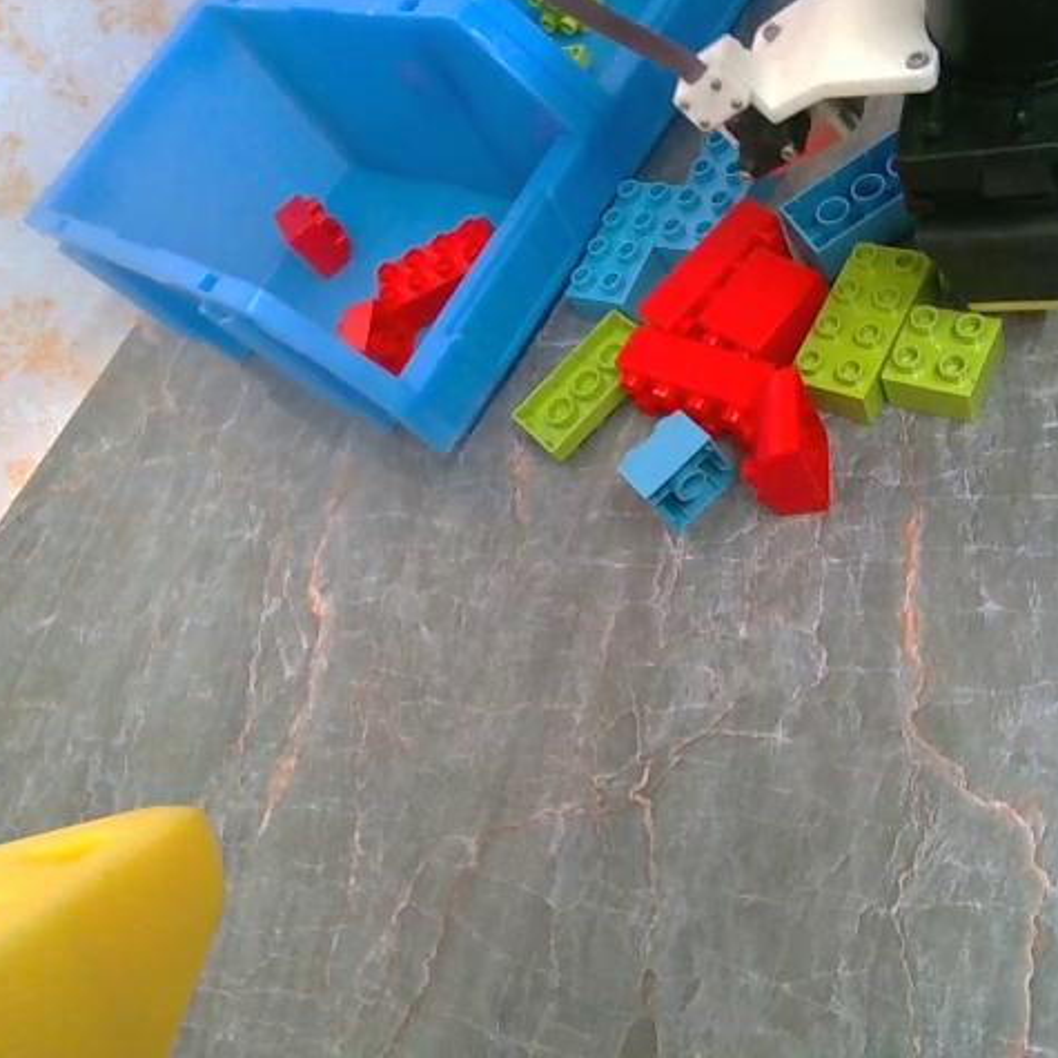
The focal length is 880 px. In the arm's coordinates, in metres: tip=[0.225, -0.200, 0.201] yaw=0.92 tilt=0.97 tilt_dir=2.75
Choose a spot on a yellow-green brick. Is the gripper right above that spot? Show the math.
Yellow-green brick: pixel (845, 350)
Where the gripper would land: (900, 923)
Error right in the picture ~ 0.009 m, ignoring height (the point only appears left of the landing spot because of the viewpoint)
Error up in the picture ~ 0.188 m
Picture right, in the arm's axes = (cos(yaw), sin(yaw)) = (cos(0.92), sin(0.92)) = (0.606, 0.796)
Picture up, in the arm's axes = (-sin(yaw), cos(yaw)) = (-0.796, 0.606)
Move = error right * picture right + error up * picture up = 0.009 * (0.606, 0.796) + 0.188 * (-0.796, 0.606) = (-0.144, 0.121) m
Goal = tip + move = (0.225, -0.200) + (-0.144, 0.121) = (0.081, -0.079) m
Distance to move = sqrt((-0.144)**2 + 0.121**2) = 0.188 m
Lined up (within 0.02 m)? 0.188 >= 0.02, so no
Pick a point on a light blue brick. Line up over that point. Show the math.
Light blue brick: pixel (678, 468)
Where the gripper would land: (900, 923)
Error right in the picture ~ -0.053 m
Error up in the picture ~ 0.147 m
Picture right, in the arm's axes = (cos(yaw), sin(yaw)) = (cos(0.92), sin(0.92)) = (0.606, 0.796)
Picture up, in the arm's axes = (-sin(yaw), cos(yaw)) = (-0.796, 0.606)
Move = error right * picture right + error up * picture up = -0.053 * (0.606, 0.796) + 0.147 * (-0.796, 0.606) = (-0.149, 0.047) m
Goal = tip + move = (0.225, -0.200) + (-0.149, 0.047) = (0.076, -0.153) m
Distance to move = sqrt((-0.149)**2 + 0.047**2) = 0.156 m
Lined up before moving (within 0.02 m)? 0.156 >= 0.02, so no
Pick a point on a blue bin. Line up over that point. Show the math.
Blue bin: pixel (419, 110)
Where the gripper would land: (900, 923)
Error right in the picture ~ -0.167 m
Error up in the picture ~ 0.355 m
Picture right, in the arm's axes = (cos(yaw), sin(yaw)) = (cos(0.92), sin(0.92)) = (0.606, 0.796)
Picture up, in the arm's axes = (-sin(yaw), cos(yaw)) = (-0.796, 0.606)
Move = error right * picture right + error up * picture up = -0.167 * (0.606, 0.796) + 0.355 * (-0.796, 0.606) = (-0.384, 0.082) m
Goal = tip + move = (0.225, -0.200) + (-0.384, 0.082) = (-0.159, -0.118) m
Distance to move = sqrt((-0.384)**2 + 0.082**2) = 0.393 m
Lined up before moving (within 0.02 m)? 0.393 >= 0.02, so no
